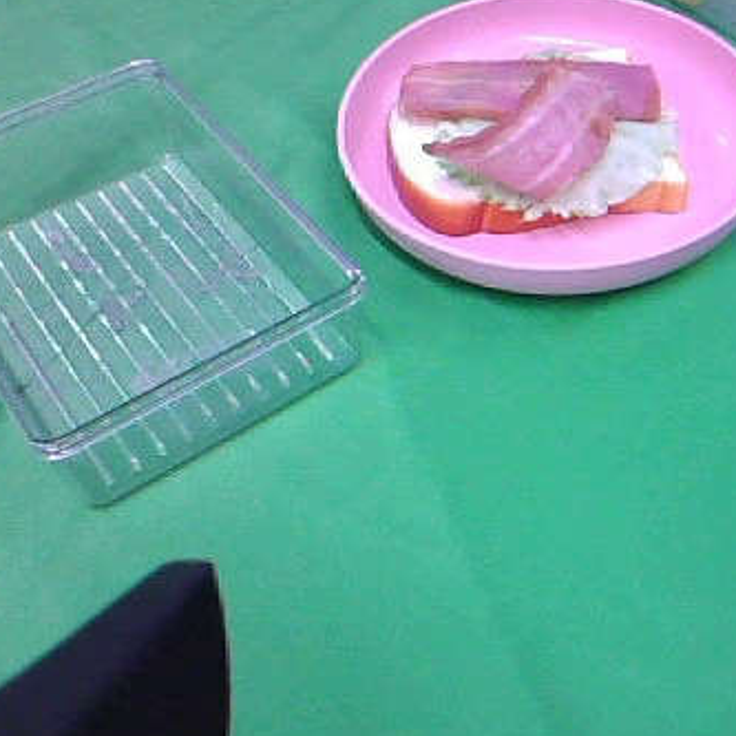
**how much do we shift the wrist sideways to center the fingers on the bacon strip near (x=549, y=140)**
1.3 centimetres right

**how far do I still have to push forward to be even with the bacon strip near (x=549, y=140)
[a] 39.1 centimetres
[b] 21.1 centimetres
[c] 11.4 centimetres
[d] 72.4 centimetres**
a

